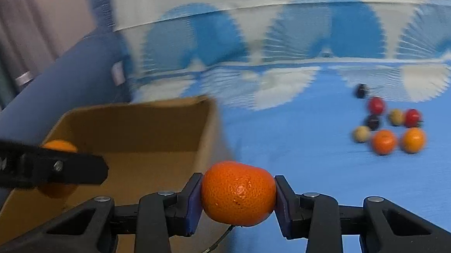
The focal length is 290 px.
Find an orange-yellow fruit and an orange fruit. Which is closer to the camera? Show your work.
Orange-yellow fruit: pixel (413, 141), depth: about 38.0 cm
Orange fruit: pixel (238, 193), depth: about 11.9 cm
Compare the depths: 11.9 < 38.0
Closer to the camera: orange fruit
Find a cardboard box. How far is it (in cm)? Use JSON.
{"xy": [152, 146], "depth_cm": 47.4}
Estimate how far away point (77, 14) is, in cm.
89.0
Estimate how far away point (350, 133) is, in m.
0.455
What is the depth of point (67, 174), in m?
0.119
